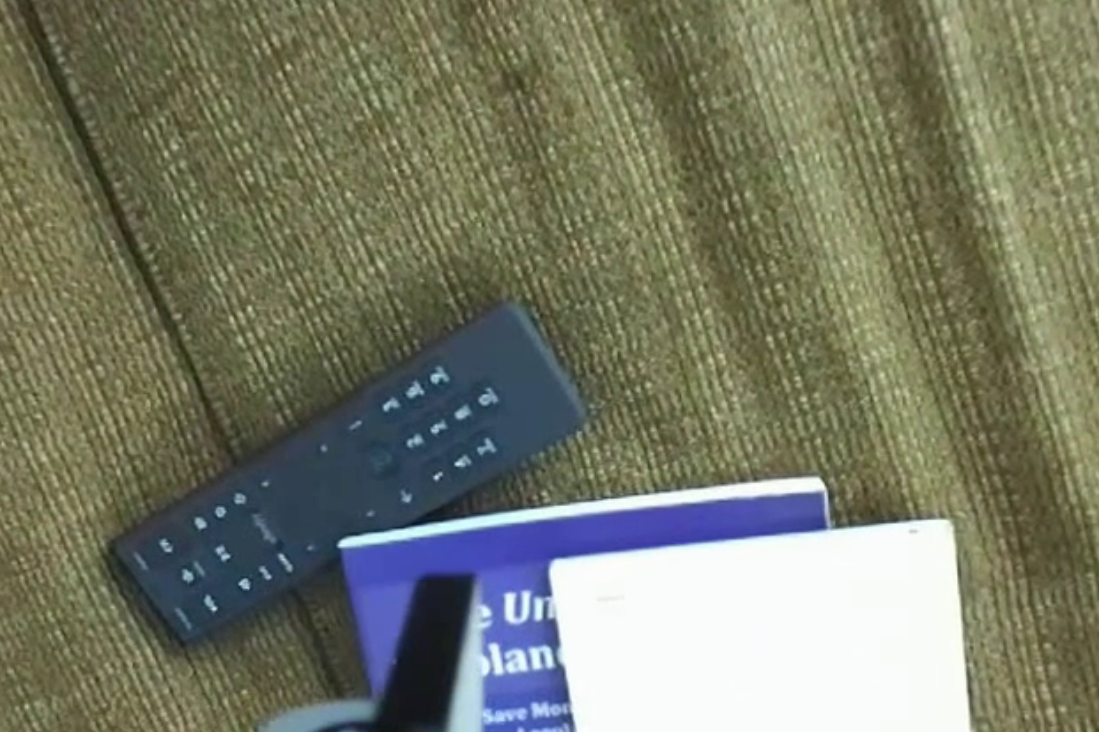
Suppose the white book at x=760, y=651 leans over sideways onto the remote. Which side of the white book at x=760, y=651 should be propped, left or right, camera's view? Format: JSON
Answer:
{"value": "left"}
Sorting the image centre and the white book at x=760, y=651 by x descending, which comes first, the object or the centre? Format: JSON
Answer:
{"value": "the object"}
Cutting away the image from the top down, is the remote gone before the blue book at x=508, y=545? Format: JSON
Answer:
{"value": "yes"}
